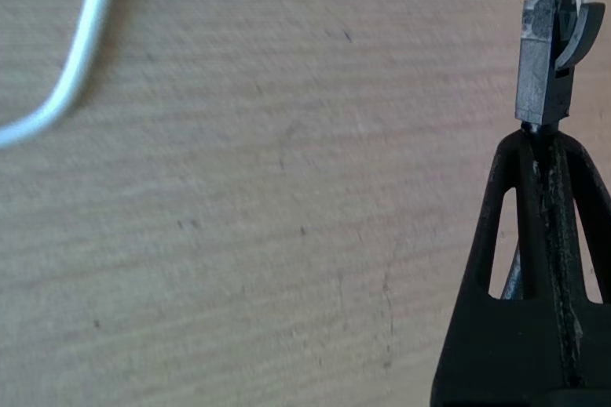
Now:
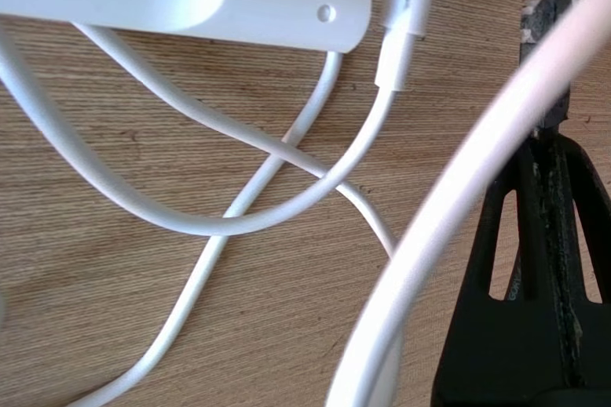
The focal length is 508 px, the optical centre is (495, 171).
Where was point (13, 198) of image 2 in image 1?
out of view
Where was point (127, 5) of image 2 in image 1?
out of view
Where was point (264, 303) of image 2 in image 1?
[173, 49]
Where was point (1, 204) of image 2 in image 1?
out of view
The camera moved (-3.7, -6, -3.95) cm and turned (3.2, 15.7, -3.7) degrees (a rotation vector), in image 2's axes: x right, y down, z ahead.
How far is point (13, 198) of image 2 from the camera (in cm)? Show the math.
Match in image 1: out of view, so can't triangulate
Estimated depth ≈ 8.6 cm
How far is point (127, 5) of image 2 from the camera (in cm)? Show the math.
Match in image 1: out of view, so can't triangulate
Estimated depth ≈ 6.7 cm
